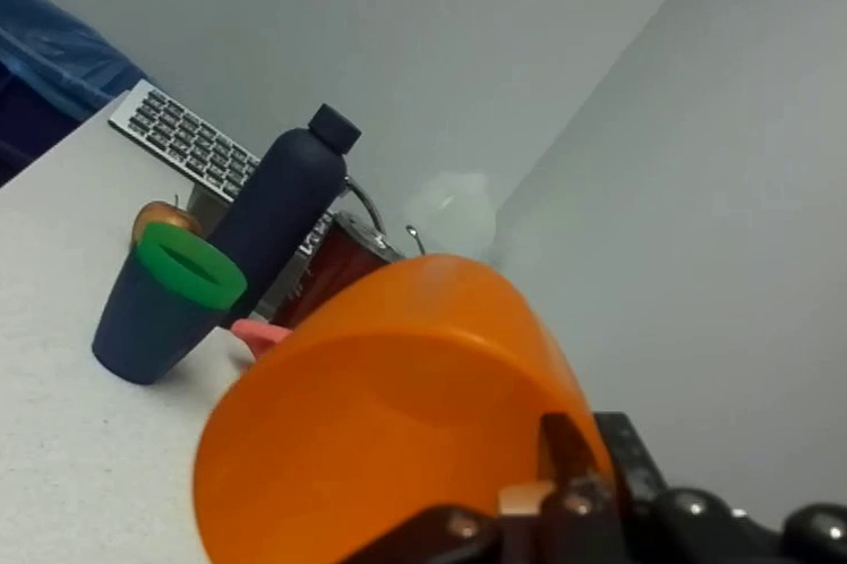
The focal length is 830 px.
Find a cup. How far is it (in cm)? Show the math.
Location: (177, 288)
Edges: (117, 277), (203, 338)
Size in the image = √((203 - 117)² + (338 - 277)²) = 105 px
True size ≈ 6.8 cm
Depth = focal length · true size / size in the image = 830 · 6.8 / 105 = 53.8 cm
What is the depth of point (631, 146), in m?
1.328
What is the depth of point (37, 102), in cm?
131.6
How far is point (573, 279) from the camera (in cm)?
124.7
